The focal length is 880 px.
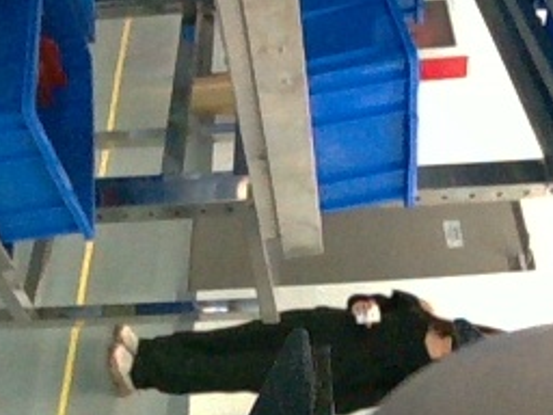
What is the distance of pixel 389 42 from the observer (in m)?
1.167

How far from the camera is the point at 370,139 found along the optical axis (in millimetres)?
1278

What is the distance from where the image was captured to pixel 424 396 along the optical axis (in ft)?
0.266

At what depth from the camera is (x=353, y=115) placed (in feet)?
4.045

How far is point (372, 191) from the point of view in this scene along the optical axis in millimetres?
1376

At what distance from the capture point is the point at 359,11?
1.218 meters

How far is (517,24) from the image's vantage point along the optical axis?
5.545ft

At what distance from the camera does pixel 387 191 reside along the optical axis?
1373 millimetres

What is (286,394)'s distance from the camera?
9.7 centimetres
